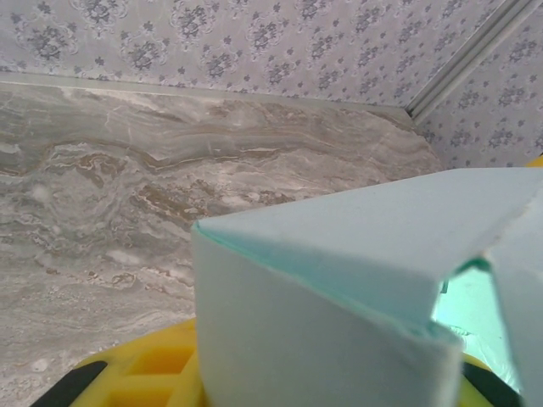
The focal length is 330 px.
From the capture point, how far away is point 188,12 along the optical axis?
1.474 feet

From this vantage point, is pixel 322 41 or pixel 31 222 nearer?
pixel 31 222

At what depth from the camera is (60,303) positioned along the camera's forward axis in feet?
1.00

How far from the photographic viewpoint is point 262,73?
0.59 meters

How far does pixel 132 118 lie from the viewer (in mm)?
453

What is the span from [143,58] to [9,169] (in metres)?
0.24

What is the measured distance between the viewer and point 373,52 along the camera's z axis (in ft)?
2.11

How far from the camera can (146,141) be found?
442 mm

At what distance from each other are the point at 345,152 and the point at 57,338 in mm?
505

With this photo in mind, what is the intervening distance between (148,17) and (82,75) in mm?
128

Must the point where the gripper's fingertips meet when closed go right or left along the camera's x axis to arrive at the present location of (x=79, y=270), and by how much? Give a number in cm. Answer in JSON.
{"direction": "left", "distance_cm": 19.5}

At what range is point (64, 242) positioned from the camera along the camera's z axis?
0.33m

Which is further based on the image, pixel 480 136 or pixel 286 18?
pixel 480 136

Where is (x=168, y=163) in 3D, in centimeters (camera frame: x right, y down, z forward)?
(-14.1, -5.4, 43.9)

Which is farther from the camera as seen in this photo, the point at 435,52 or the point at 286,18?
the point at 435,52

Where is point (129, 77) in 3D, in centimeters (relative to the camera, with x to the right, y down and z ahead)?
(-22.1, -19.1, 49.9)

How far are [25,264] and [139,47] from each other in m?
0.32

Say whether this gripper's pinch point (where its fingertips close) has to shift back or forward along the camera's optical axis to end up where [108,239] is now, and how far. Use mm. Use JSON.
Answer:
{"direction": "forward", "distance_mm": 260}

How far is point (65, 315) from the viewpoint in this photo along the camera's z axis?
0.986 feet

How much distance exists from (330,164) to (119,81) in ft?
1.16

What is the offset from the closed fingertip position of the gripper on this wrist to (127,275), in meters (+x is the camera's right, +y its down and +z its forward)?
(-0.154, 0.038, 0.249)

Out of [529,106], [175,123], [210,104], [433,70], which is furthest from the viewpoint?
[433,70]

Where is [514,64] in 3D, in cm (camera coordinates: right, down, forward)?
(48.6, -28.4, 67.0)

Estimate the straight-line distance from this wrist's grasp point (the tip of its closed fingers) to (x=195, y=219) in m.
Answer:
0.33

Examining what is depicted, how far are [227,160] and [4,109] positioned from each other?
0.885 ft

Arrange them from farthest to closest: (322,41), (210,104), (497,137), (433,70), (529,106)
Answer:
(433,70) > (497,137) > (529,106) > (322,41) > (210,104)

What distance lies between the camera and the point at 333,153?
59.6cm
